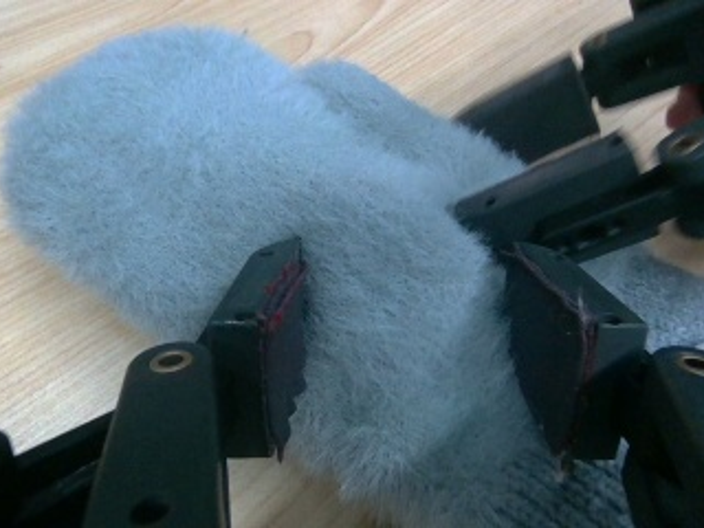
mitten pixel:
[168, 166]
